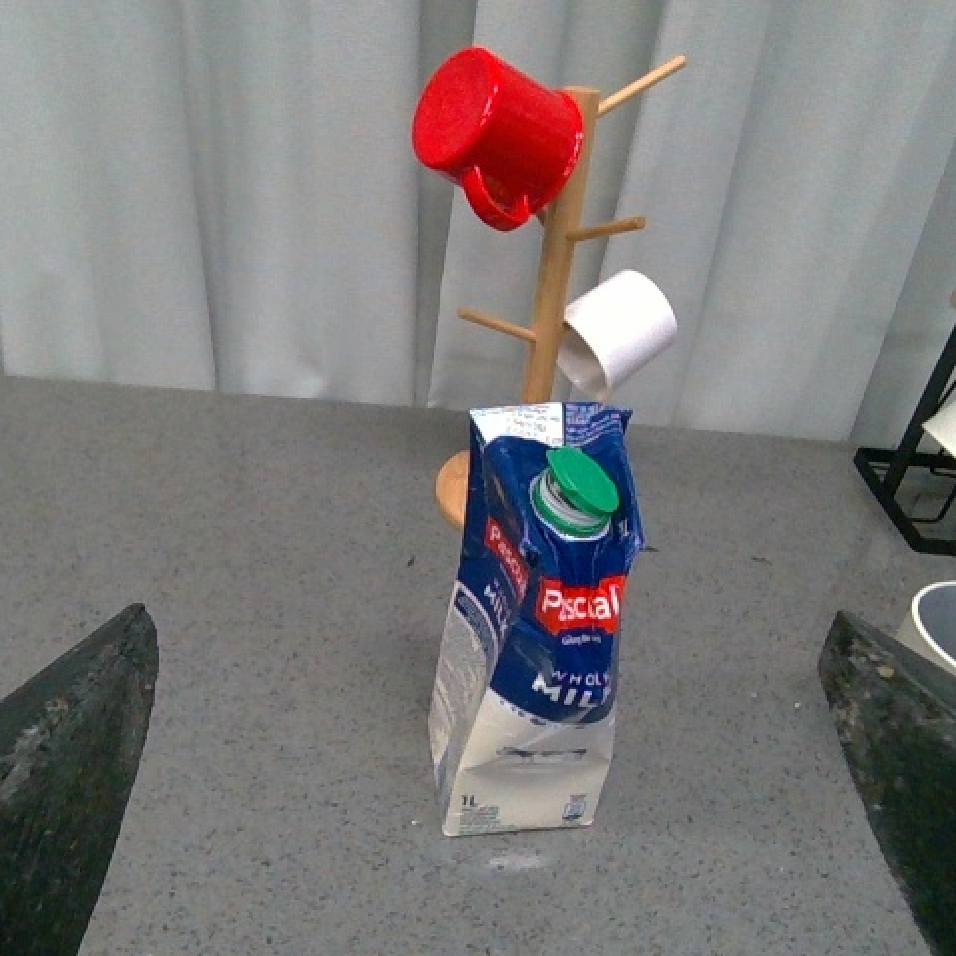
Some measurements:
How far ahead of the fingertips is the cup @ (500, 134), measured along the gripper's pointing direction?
Around 0.373m

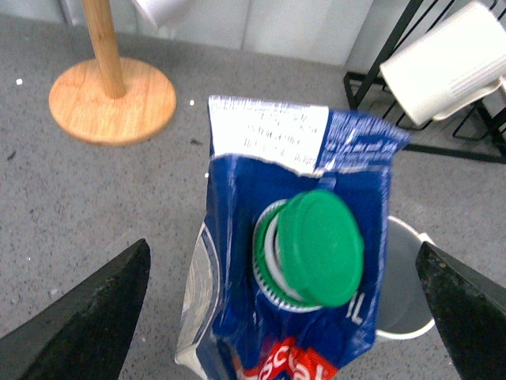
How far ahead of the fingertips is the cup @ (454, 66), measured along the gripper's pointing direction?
Around 0.244m

